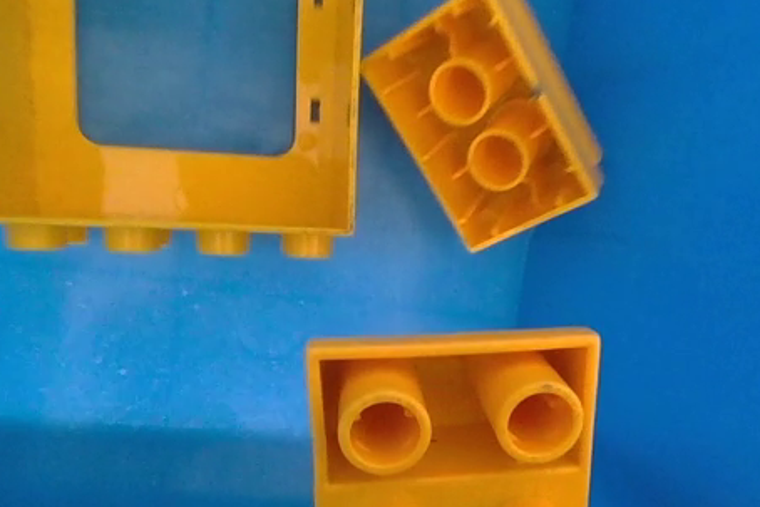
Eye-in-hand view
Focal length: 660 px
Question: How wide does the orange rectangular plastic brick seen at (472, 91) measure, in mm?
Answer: ~36 millimeters.

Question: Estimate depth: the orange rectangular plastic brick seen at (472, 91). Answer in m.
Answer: ~0.138 meters.

